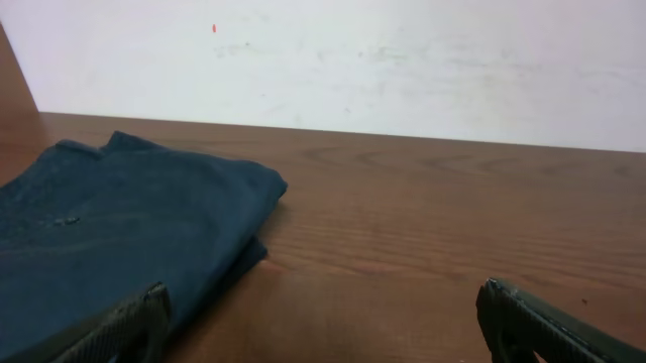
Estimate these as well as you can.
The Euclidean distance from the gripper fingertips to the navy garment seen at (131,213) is 22.9 centimeters.
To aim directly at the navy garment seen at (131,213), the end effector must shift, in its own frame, down.
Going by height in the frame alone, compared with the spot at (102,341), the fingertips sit higher.
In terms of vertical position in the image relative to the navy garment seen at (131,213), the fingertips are further down.
